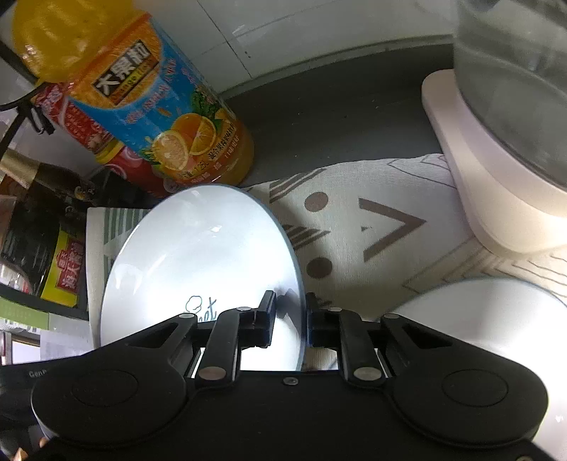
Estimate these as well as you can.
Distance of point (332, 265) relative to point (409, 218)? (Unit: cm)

About 6 centimeters.

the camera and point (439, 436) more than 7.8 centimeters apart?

No.

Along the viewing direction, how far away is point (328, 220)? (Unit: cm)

Around 18 centimeters.

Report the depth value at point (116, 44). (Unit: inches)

Roughly 4 inches from the viewpoint.

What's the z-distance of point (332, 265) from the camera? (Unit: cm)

Approximately 17 centimeters.

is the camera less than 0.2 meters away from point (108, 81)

Yes.

